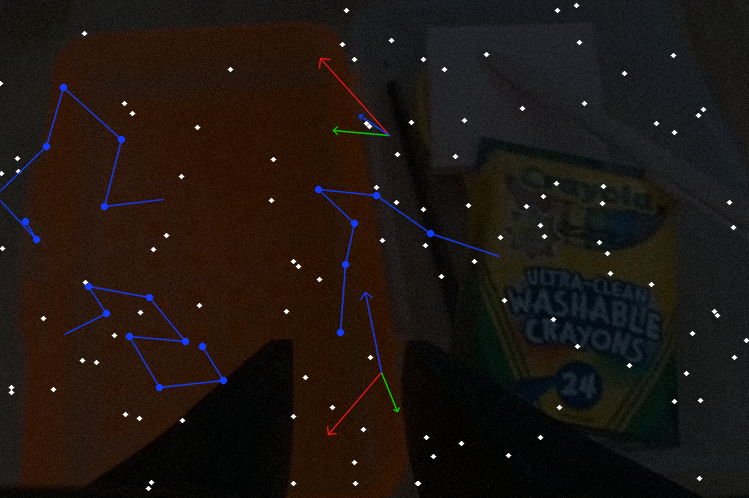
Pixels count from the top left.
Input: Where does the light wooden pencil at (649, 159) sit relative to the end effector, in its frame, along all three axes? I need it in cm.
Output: 12.4 cm to the right / 1.5 cm up / 13.5 cm forward
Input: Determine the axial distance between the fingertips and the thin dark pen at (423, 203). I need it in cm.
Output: about 16.9 cm
